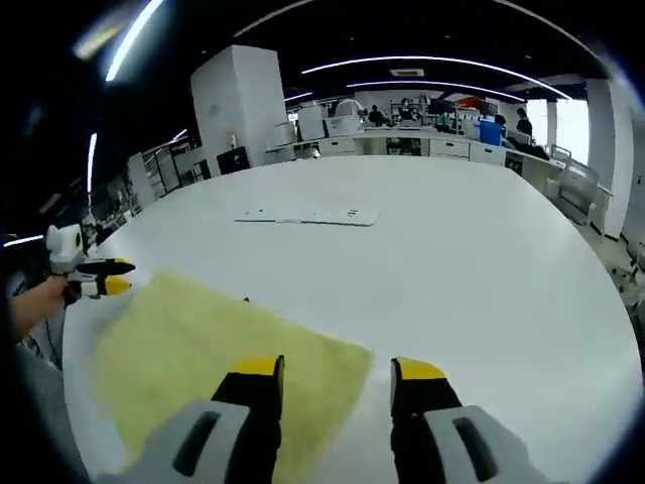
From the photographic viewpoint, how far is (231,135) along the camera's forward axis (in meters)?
2.21

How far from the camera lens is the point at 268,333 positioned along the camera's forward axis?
169 mm

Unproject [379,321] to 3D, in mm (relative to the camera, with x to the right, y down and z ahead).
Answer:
(39, 52, 171)

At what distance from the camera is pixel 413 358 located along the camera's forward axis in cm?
13.7

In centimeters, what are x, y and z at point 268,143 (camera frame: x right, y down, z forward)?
(-82.6, -149.0, 235.6)

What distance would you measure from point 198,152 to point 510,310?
3.96m

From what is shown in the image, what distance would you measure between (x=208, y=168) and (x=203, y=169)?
188mm

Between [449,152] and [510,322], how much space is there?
2.05m

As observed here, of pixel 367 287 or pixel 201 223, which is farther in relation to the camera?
pixel 201 223

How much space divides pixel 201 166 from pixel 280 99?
1.70 metres

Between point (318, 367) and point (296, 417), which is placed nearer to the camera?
point (296, 417)

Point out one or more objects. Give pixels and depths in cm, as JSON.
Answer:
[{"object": "strip", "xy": [307, 215], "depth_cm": 36.1}, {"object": "garment", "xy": [202, 343], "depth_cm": 16.2}]

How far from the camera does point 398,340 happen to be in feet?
0.50

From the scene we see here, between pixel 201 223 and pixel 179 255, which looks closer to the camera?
pixel 179 255

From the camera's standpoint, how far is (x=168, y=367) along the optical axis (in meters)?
0.14

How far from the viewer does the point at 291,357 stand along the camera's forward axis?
14.7 centimetres

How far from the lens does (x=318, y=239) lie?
0.29m

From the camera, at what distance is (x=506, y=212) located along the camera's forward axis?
0.941 feet
